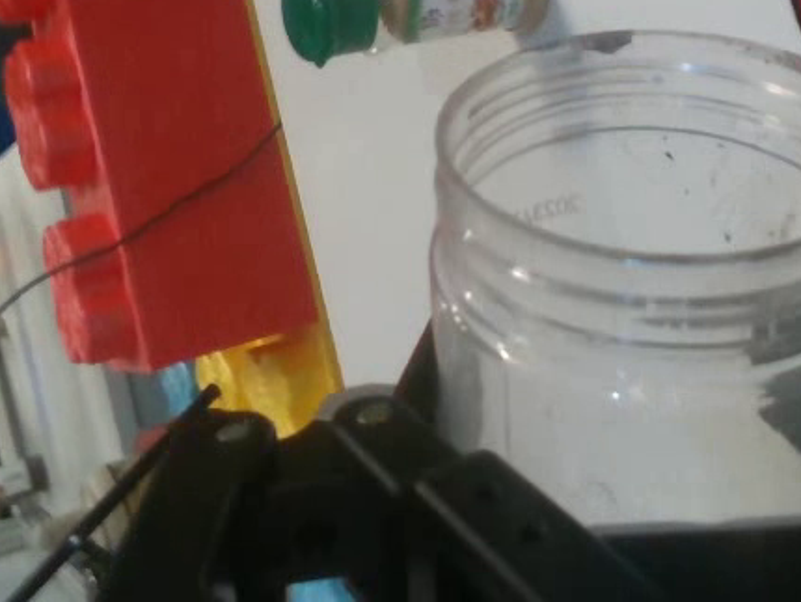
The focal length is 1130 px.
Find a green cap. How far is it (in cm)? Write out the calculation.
Position in the image: (330, 0)
Edge pixels: (284, 14), (379, 14)
Span in the image = 379 - 284 = 95 px
True span ≈ 3.6 cm
Distance from the camera = focal length * true span / span in the image = 1130 * 3.6 / 95 = 42.8 cm
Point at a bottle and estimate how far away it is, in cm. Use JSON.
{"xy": [367, 4], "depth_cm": 40.4}
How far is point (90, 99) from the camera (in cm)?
89.1
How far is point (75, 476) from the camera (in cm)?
159.3
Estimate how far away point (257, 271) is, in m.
0.927
